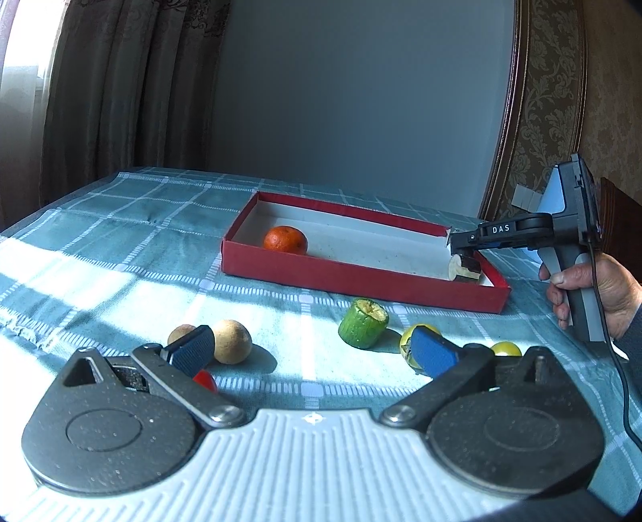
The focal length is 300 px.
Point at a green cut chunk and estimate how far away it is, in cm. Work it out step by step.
Pixel: (363, 321)
Opposite edges: (345, 313), (381, 335)
Size in pixels = √((381 - 345)² + (335 - 313)²) = 42 px
Physical size ≈ 3.1 cm
Depth = focal length × physical size / size in pixels = 300 × 3.1 / 42 = 22.1 cm
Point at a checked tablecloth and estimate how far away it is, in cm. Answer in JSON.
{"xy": [120, 249], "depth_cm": 26.9}
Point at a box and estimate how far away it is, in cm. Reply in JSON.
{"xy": [361, 281], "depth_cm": 27.1}
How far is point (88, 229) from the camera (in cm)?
29.0
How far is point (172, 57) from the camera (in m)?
0.78
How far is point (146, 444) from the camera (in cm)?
4.4
